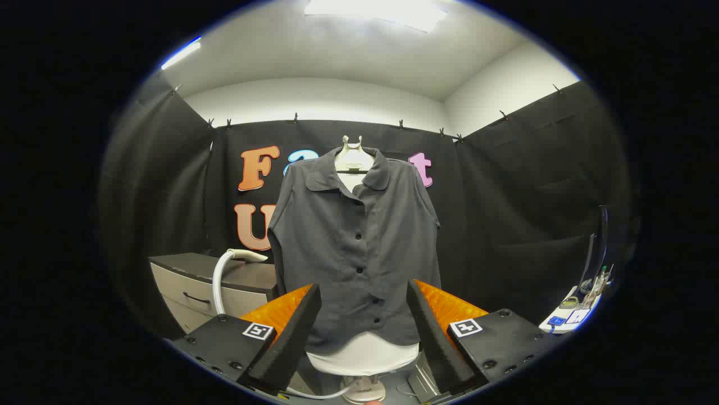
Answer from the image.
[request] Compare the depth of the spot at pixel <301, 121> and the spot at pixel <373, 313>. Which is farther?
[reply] The spot at pixel <301, 121>
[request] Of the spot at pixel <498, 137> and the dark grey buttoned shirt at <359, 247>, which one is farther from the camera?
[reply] The spot at pixel <498, 137>
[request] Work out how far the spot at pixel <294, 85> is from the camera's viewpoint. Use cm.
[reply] Approximately 155.6 cm
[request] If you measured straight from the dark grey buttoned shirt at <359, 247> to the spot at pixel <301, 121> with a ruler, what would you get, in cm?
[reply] Approximately 130.1 cm
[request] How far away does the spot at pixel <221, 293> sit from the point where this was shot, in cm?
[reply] Approximately 34.4 cm
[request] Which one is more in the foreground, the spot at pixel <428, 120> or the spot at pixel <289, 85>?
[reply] The spot at pixel <289, 85>
